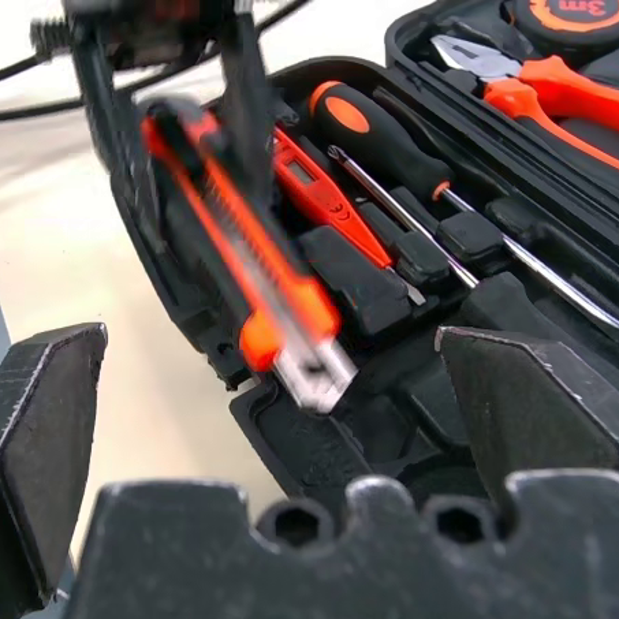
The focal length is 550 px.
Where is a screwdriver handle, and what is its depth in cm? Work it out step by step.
Location: (350, 122)
Endpoints: (362, 164), (395, 120)
Size in the image = √((395 - 362)² + (164 - 120)²) = 55 px
Actual size ≈ 2.4 cm
Distance = focal length · actual size / size in the image = 550 · 2.4 / 55 = 24.0 cm
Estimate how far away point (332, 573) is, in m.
0.04
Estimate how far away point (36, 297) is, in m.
0.24
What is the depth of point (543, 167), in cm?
20.9
